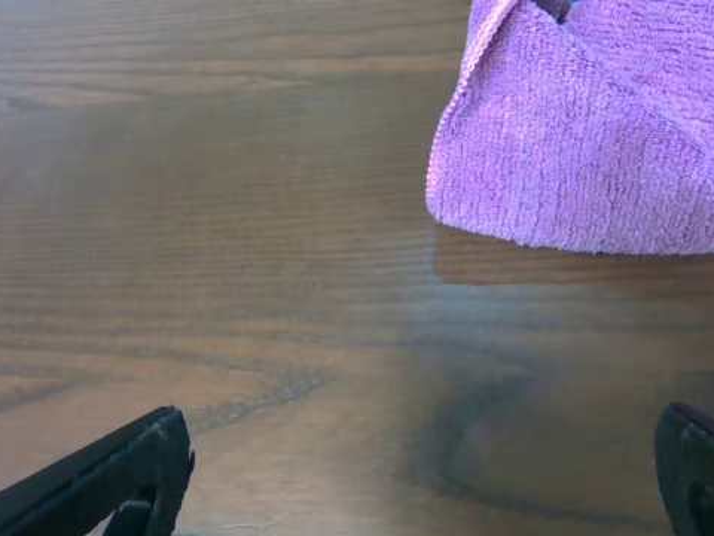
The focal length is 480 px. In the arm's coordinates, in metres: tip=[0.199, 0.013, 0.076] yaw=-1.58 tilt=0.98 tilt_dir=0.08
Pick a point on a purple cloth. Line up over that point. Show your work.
Purple cloth: pixel (659, 128)
Spot straight below the gripper: (446, 494)
Gap right in the picture ≈ 0.084 m
Gap up in the picture ≈ 0.115 m
Picture right, in the arm's axes = (cos(yaw), sin(yaw)) = (cos(-1.58), sin(-1.58)) = (-0.009, -1.000)
Picture up, in the arm's axes = (-sin(yaw), cos(yaw)) = (1.000, -0.009)
Move = gap right × picture right + gap up × picture up = 0.084 × (-0.009, -1.000) + 0.115 × (1.000, -0.009) = (0.114, -0.085) m
Goal = tip + move = (0.199, 0.013) + (0.114, -0.085) = (0.313, -0.072) m
Distance to move = √(0.114² + (-0.085)²) = 0.142 m
Lined up to begin with (within 0.02 m)? 0.142 ≥ 0.02, so no
